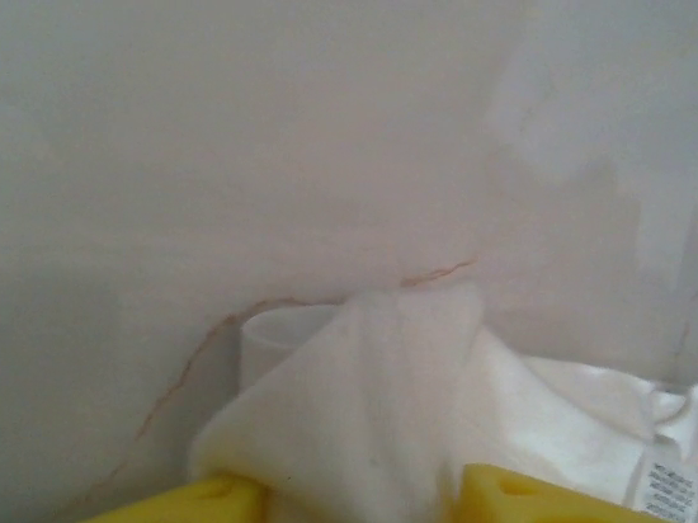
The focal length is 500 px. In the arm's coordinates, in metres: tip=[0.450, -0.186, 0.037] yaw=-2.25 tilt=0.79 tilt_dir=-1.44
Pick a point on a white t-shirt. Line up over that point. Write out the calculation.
White t-shirt: at (369, 382)
Where the gripper would land: (365, 489)
Offset right in the image ≈ -0.002 m
Offset up in the image ≈ 0.020 m
Image right, in the arm's axes = (cos(yaw), sin(yaw)) = (cos(-2.25), sin(-2.25)) = (-0.628, -0.778)
Image up, in the arm's axes = (-sin(yaw), cos(yaw)) = (0.778, -0.628)
Move = offset right × image right + offset up × image up = -0.002 × (-0.628, -0.778) + 0.020 × (0.778, -0.628) = (0.017, -0.011) m
New position = tip + move = (0.450, -0.186) + (0.017, -0.011) = (0.467, -0.197) m
Distance to move = √(0.017² + (-0.011)²) = 0.02025 m
Already lined up (within 0.02 m)? 0.02025 ≥ 0.02, so no
